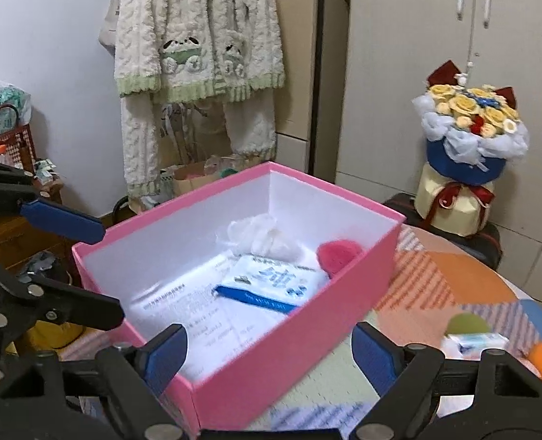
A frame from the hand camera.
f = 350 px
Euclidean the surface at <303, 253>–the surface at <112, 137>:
1.366 metres
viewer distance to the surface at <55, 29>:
1.097 metres
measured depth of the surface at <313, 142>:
0.916 metres
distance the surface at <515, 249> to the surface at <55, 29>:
1.807 metres
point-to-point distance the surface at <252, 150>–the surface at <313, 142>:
0.461 metres
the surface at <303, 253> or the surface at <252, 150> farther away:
the surface at <252, 150>
